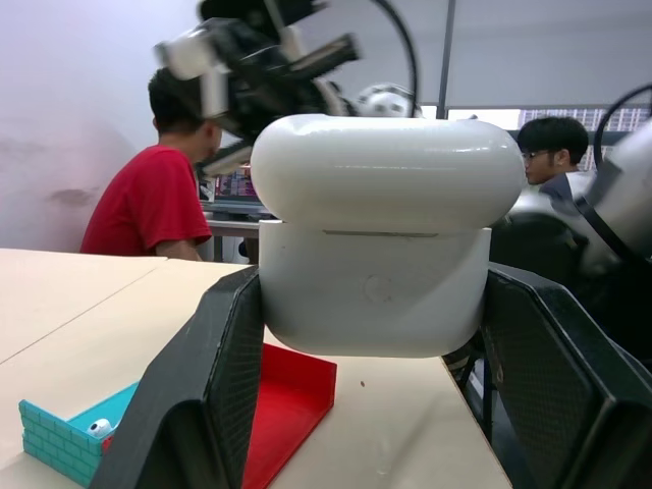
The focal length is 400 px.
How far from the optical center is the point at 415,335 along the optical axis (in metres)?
0.086

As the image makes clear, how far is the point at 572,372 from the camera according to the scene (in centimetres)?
6.1

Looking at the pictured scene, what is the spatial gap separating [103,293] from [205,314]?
566mm

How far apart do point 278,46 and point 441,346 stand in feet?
0.629

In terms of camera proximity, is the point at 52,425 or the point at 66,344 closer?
the point at 52,425

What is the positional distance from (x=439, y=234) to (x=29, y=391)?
0.376 m

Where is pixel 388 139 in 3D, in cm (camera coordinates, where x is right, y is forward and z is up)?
(1.2, 7.4, 2.0)

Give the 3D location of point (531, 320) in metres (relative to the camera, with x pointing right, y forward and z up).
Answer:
(0.037, 0.072, -0.013)

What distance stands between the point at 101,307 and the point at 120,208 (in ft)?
1.789

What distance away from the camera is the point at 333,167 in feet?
0.243

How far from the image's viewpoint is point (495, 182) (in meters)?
0.073

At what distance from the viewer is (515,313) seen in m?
0.078

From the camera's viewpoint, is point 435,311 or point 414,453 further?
point 414,453

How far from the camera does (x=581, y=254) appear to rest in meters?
0.278

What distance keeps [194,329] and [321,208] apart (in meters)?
0.032

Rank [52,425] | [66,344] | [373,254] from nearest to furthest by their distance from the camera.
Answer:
[373,254] < [52,425] < [66,344]

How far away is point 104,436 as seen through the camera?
22.3cm

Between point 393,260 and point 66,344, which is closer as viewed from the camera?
point 393,260

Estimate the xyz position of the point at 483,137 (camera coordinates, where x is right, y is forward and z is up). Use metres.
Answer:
(0.029, 0.074, 0.021)

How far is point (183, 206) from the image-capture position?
98.4 centimetres

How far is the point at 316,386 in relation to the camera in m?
0.330

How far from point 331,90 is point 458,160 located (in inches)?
6.85

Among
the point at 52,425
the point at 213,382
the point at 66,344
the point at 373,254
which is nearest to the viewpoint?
the point at 213,382
